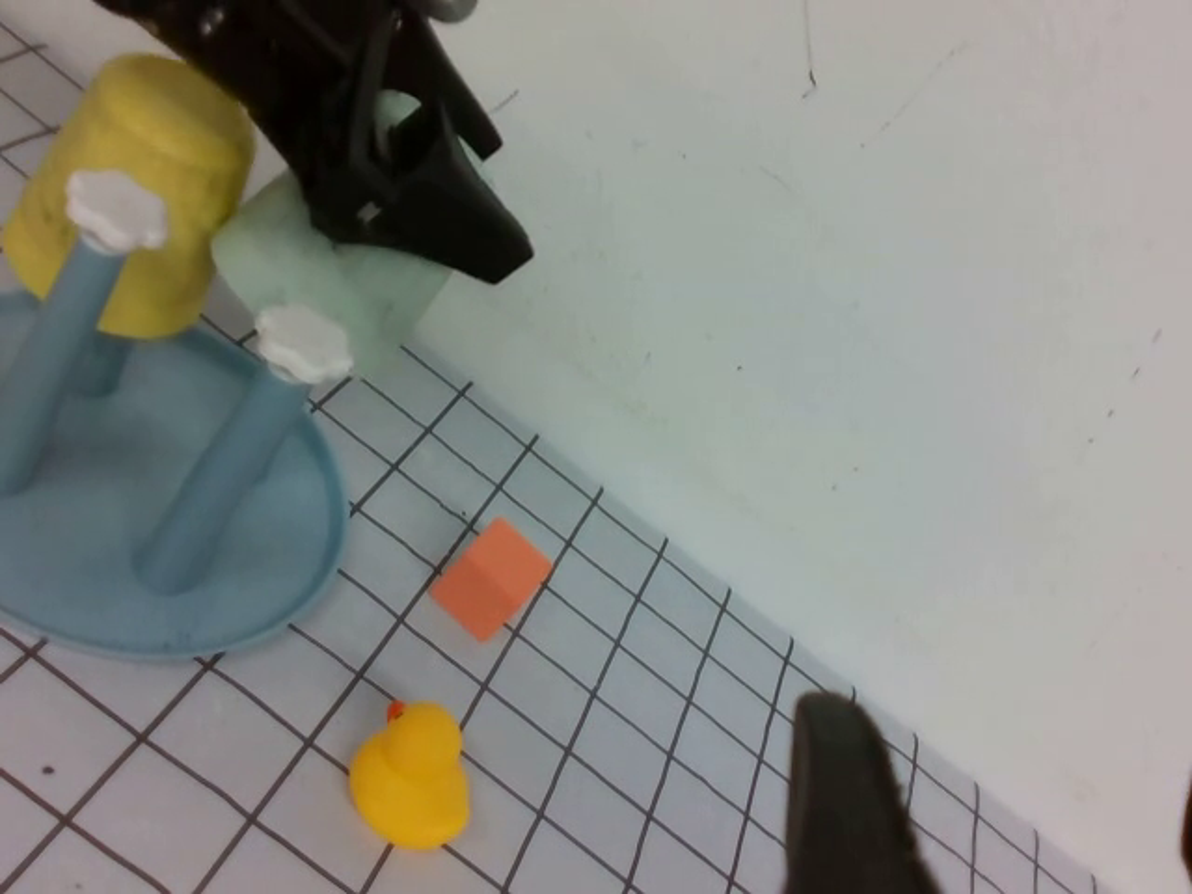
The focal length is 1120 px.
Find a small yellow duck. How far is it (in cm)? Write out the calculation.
Position in the image: (406, 783)
Opposite edges: (408, 706), (408, 848)
Span in the image = 848 − 706 = 142 px
True span ≈ 4.9 cm
Distance = focal length × true span / span in the image = 1120 × 4.9 / 142 = 38.6 cm
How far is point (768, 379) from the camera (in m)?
0.524
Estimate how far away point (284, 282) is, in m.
0.328
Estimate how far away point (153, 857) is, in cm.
34.5
